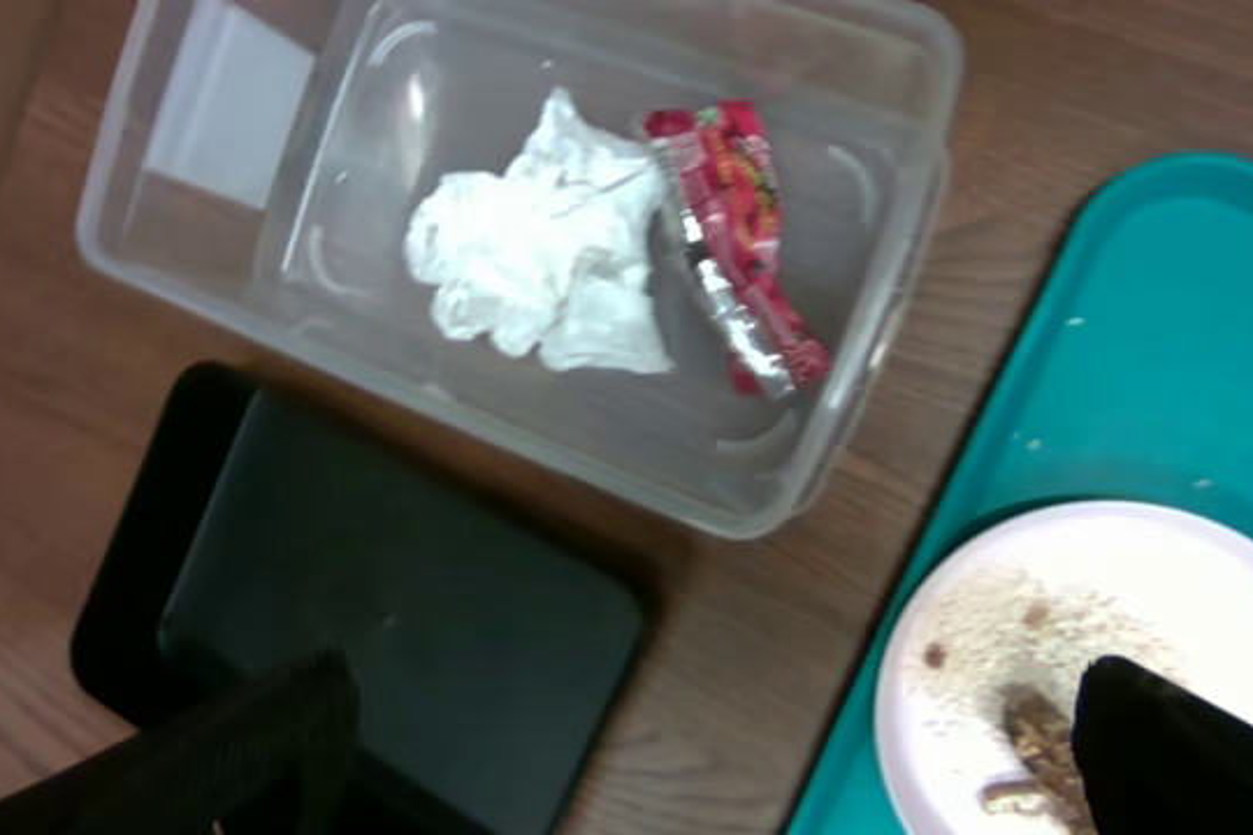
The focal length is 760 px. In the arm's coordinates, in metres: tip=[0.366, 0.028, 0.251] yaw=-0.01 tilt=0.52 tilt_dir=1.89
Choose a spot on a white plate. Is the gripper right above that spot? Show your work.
White plate: at (1198, 581)
Where the gripper would land: (819, 514)
Error right in the picture ≈ 0.154 m
Error up in the picture ≈ -0.021 m
Picture right, in the arm's axes = (cos(yaw), sin(yaw)) = (cos(-0.01), sin(-0.01)) = (1.000, -0.010)
Picture up, in the arm's axes = (-sin(yaw), cos(yaw)) = (0.010, 1.000)
Move = error right * picture right + error up * picture up = 0.154 * (1.000, -0.010) + (-0.021) * (0.010, 1.000) = (0.154, -0.023) m
Goal = tip + move = (0.366, 0.028) + (0.154, -0.023) = (0.520, 0.005) m
Length of the move = sqrt(0.154^2 + (-0.023)^2) = 0.156 m
Lined up (within 0.02 m)? 0.156 >= 0.02, so no
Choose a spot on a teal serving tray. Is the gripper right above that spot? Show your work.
Teal serving tray: at (1230, 383)
Where the gripper would land: (819, 514)
Error right in the picture ≈ 0.171 m
Error up in the picture ≈ 0.060 m
Picture right, in the arm's axes = (cos(yaw), sin(yaw)) = (cos(-0.01), sin(-0.01)) = (1.000, -0.010)
Picture up, in the arm's axes = (-sin(yaw), cos(yaw)) = (0.010, 1.000)
Move = error right * picture right + error up * picture up = 0.171 * (1.000, -0.010) + 0.060 * (0.010, 1.000) = (0.172, 0.058) m
Goal = tip + move = (0.366, 0.028) + (0.172, 0.058) = (0.538, 0.086) m
Length of the move = sqrt(0.172^2 + 0.058^2) = 0.182 m
Lined up (within 0.02 m)? 0.182 >= 0.02, so no
